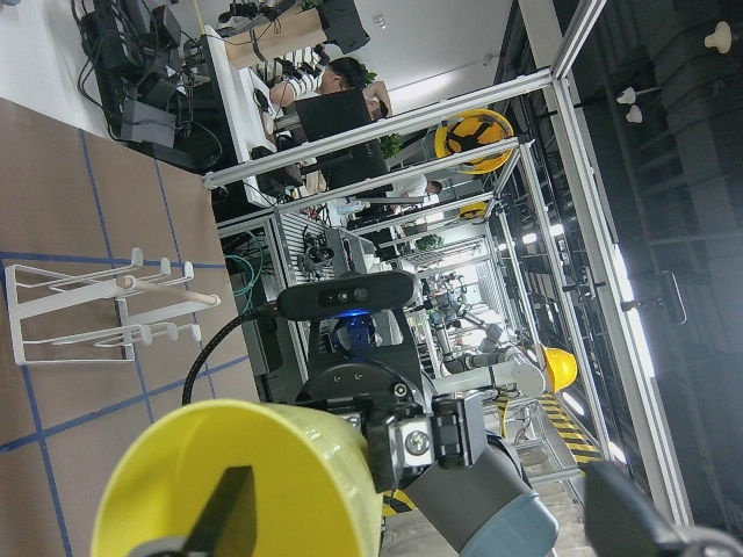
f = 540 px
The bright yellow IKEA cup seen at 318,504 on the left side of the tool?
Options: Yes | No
Yes
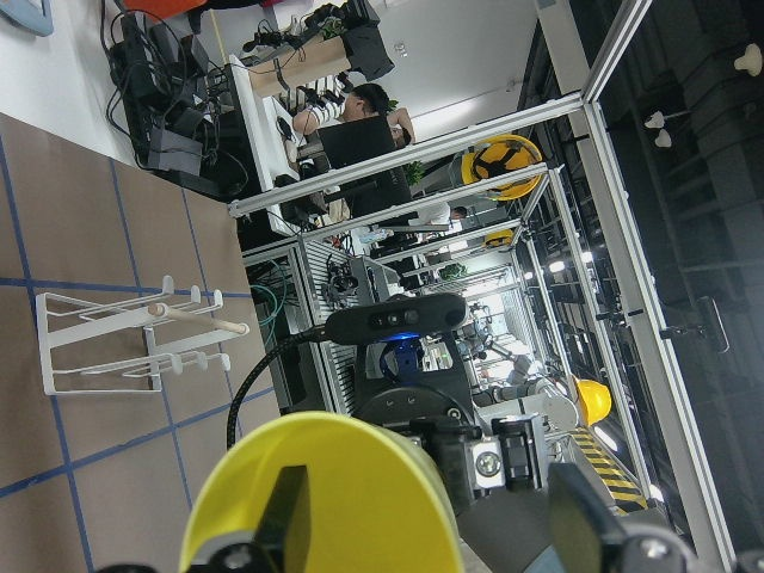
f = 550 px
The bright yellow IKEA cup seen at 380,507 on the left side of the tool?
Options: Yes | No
Yes
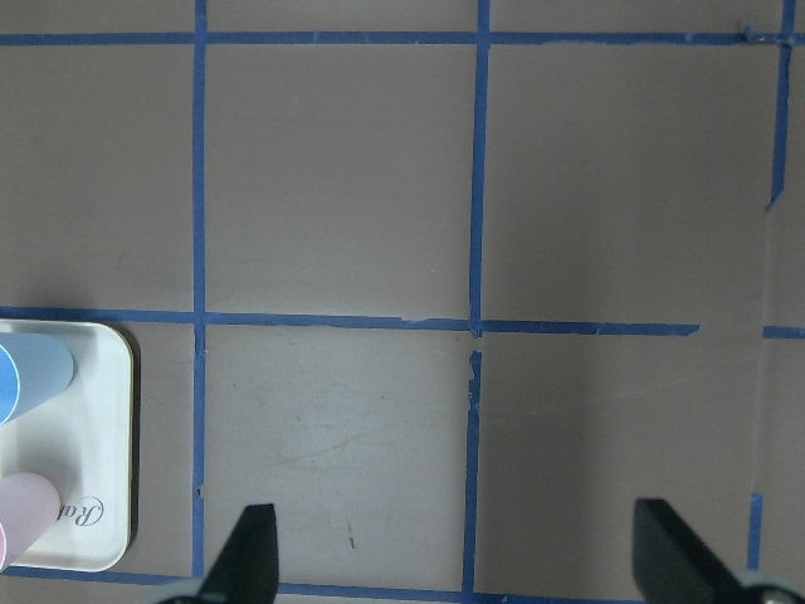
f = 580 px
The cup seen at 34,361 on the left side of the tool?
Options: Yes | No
Yes
